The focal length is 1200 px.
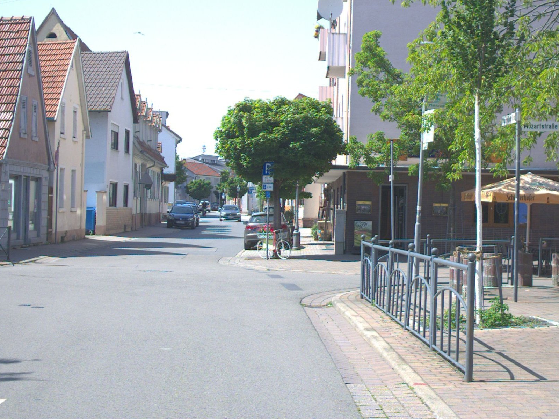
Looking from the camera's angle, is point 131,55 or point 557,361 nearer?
point 557,361

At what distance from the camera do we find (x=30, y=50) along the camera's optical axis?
1539 inches

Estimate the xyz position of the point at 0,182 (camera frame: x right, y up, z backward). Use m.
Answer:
(-8.23, 0.81, -35.28)

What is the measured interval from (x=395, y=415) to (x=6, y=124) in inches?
1213

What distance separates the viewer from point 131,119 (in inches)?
2371

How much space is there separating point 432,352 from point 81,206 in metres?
36.9

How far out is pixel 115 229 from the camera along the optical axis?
55.8 m

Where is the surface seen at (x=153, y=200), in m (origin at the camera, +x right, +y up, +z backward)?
(-7.88, 0.57, -75.13)

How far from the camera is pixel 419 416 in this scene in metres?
8.41

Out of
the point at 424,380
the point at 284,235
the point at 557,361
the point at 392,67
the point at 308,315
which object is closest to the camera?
the point at 424,380

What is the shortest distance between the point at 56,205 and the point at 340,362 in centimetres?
3276

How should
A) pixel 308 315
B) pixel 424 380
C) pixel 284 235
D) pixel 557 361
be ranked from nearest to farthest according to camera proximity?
pixel 424 380 → pixel 557 361 → pixel 308 315 → pixel 284 235

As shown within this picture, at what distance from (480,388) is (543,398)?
69 cm

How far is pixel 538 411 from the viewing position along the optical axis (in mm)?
8433

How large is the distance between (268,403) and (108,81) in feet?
166

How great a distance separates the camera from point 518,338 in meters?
13.0

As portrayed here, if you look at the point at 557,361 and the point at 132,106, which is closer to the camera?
the point at 557,361

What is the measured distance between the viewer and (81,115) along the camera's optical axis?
47.2 meters

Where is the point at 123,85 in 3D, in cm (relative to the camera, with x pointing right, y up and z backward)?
(-751, 593, -5768)

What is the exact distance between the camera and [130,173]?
198 ft

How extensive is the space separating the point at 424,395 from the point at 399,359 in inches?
84.2

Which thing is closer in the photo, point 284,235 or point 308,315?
point 308,315

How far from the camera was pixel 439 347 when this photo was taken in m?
11.9
